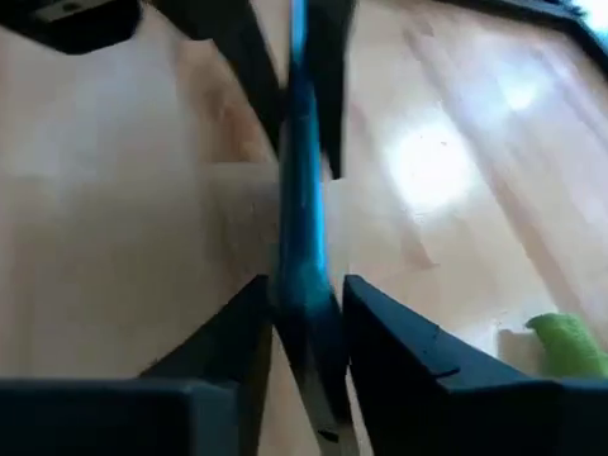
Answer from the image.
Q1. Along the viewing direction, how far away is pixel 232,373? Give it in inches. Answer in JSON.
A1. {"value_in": 2.3}

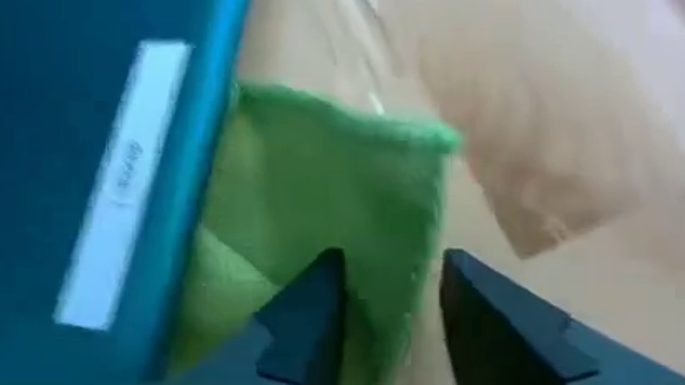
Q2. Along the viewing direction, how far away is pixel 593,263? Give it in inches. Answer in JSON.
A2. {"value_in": 4.4}

